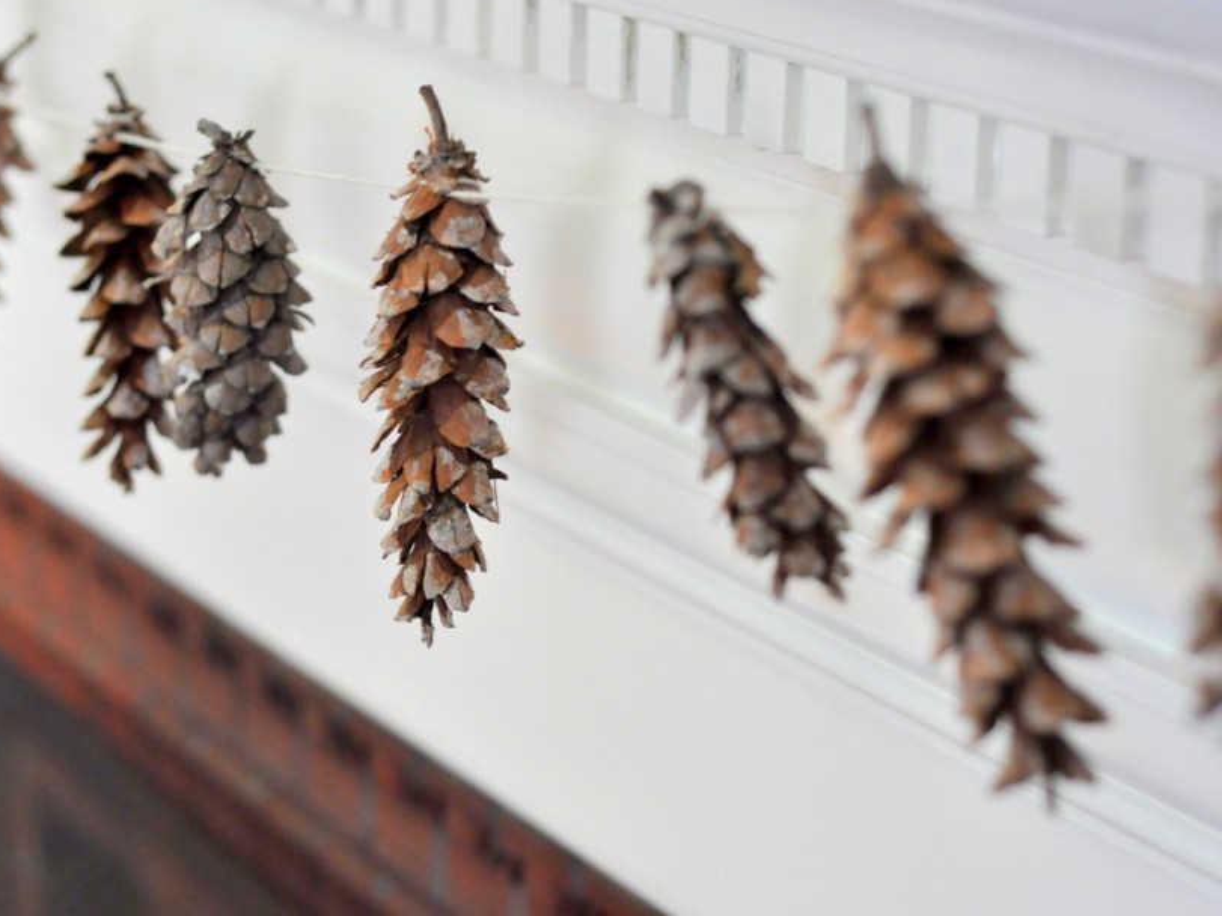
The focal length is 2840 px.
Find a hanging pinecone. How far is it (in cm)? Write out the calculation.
Pixel: (962, 472)
Edges: (874, 143), (1049, 791)
Size in pixels = sqrt((1049 - 874)^2 + (791 - 143)^2) = 671 px
Physical size: about 13.5 cm
Distance from the camera = focal length * physical size / size in pixels = 2840 * 13.5 / 671 = 57.1 cm
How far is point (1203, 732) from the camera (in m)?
0.691
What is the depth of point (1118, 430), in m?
0.696
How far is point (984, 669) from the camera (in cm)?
57.3
